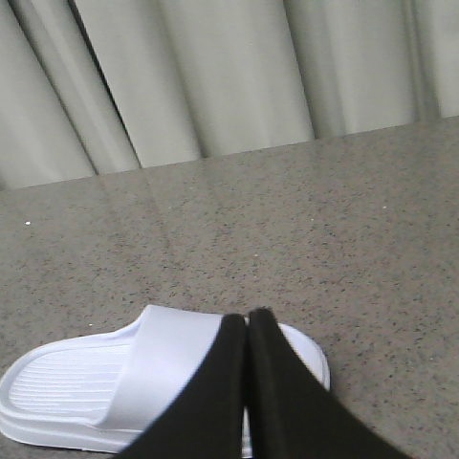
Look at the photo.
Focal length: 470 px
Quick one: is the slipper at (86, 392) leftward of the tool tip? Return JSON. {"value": true}
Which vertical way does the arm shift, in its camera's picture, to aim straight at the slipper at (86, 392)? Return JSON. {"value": "down"}
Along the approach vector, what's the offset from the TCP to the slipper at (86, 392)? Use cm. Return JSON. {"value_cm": 16.9}
